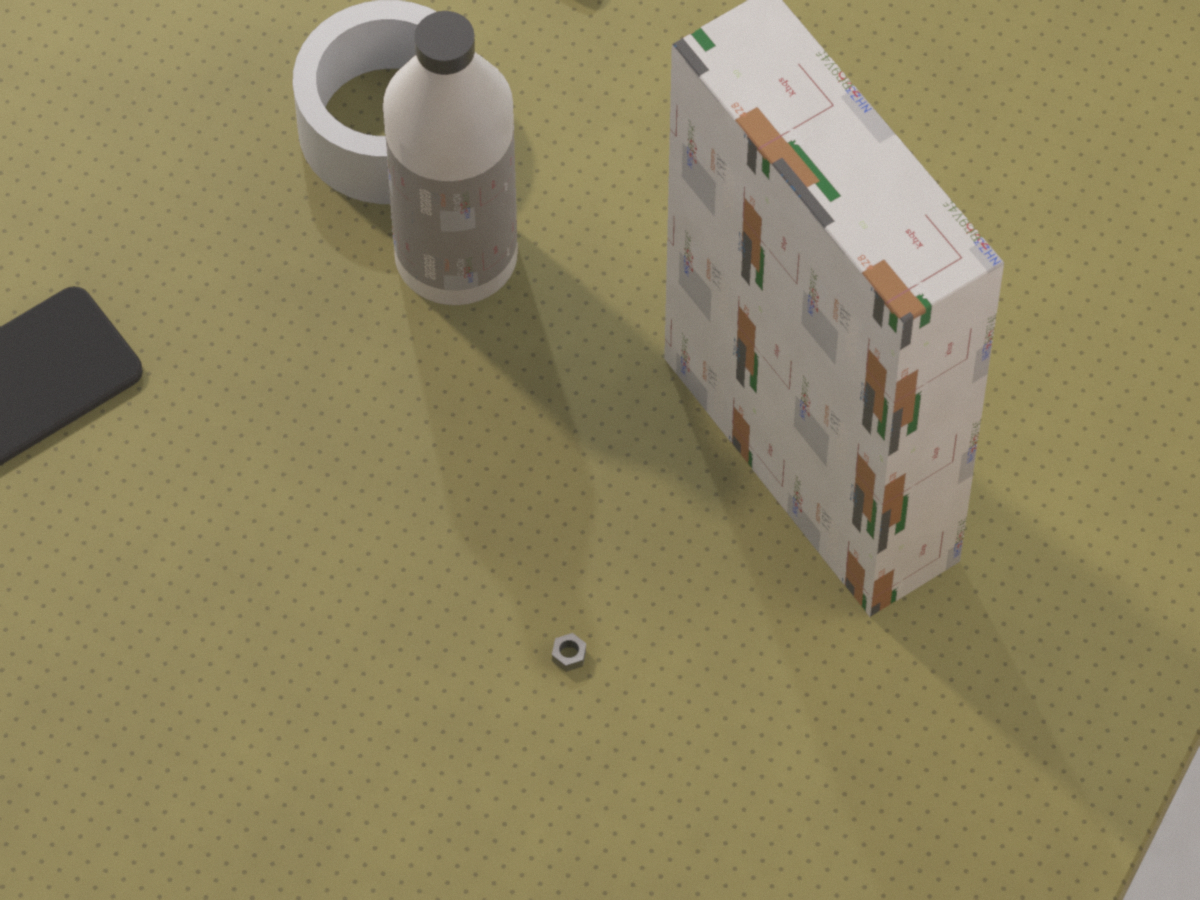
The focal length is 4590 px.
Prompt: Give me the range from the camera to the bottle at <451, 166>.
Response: 234 cm.

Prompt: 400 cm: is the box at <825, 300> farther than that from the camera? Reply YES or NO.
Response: NO.

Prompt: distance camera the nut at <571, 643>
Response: 235 cm.

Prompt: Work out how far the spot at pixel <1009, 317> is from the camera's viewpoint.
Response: 245 cm.

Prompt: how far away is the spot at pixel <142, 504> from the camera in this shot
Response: 240 cm.

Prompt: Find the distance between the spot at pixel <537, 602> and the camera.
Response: 237 cm.

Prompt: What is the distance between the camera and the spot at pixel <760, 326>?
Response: 228 cm.

